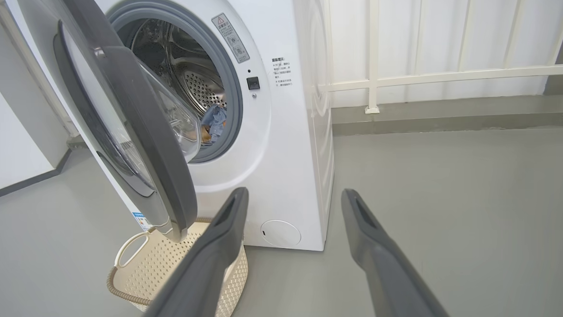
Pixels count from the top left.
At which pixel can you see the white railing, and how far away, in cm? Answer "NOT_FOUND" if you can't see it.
(375, 74), 99 centimetres
